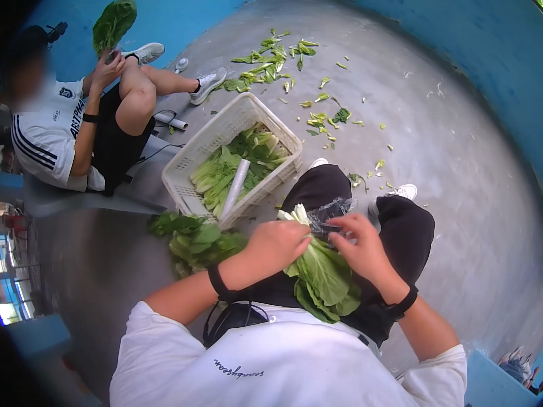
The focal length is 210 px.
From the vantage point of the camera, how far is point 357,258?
0.33 meters

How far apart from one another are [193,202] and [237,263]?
2.146 ft

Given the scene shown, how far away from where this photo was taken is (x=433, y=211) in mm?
900

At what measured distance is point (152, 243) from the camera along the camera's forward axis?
109.9 cm

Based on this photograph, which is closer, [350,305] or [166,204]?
[350,305]

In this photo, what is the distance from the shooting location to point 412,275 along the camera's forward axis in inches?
16.80

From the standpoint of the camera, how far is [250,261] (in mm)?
336

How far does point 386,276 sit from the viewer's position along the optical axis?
0.998ft

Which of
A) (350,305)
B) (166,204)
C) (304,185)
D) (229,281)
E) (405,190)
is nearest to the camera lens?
(229,281)

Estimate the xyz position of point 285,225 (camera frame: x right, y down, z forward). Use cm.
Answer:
(2.4, 3.8, 34.9)

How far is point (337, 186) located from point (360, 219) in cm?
10.3

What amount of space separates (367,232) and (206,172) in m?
0.85

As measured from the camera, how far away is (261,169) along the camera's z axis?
0.98 metres

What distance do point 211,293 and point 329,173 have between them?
13.85 inches

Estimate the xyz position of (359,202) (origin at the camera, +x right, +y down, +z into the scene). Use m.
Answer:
(0.426, -0.004, 0.956)

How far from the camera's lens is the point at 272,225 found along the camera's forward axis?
35.7 cm

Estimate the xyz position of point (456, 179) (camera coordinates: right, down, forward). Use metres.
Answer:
(1.091, -0.129, 0.880)

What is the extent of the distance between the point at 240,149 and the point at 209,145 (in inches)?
6.47

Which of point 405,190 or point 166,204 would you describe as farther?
point 166,204

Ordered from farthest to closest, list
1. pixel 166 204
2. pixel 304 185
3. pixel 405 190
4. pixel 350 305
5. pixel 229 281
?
pixel 166 204, pixel 405 190, pixel 304 185, pixel 350 305, pixel 229 281

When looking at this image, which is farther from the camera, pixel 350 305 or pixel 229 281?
pixel 350 305

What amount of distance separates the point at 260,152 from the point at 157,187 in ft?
2.46

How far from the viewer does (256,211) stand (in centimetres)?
105.3
